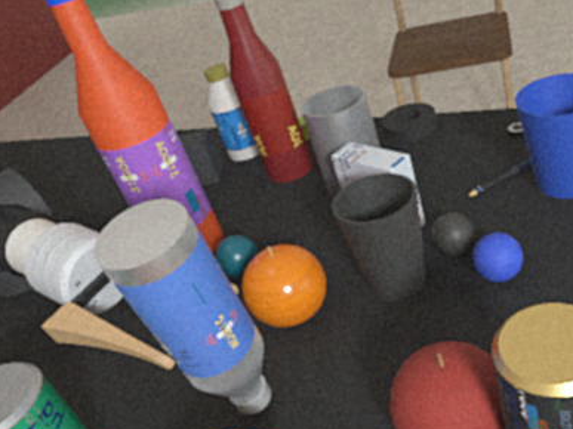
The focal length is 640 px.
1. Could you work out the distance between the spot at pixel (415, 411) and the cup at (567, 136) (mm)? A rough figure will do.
The estimated distance from the cup at (567, 136) to the spot at pixel (415, 411) is 313 mm.
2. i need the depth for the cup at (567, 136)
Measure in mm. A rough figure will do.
The cup at (567, 136) has a depth from the camera of 559 mm.
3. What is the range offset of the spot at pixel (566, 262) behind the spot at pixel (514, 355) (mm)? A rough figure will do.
Taking the spot at pixel (514, 355) as the reference, the spot at pixel (566, 262) is farther away by 211 mm.
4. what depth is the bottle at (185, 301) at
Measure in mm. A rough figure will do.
Along the camera's viewing axis, the bottle at (185, 301) is 403 mm out.
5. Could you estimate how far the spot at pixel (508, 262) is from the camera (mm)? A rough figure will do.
The estimated depth of the spot at pixel (508, 262) from the camera is 519 mm.
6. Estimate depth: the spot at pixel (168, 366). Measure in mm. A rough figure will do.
The photo places the spot at pixel (168, 366) at a depth of 443 mm.
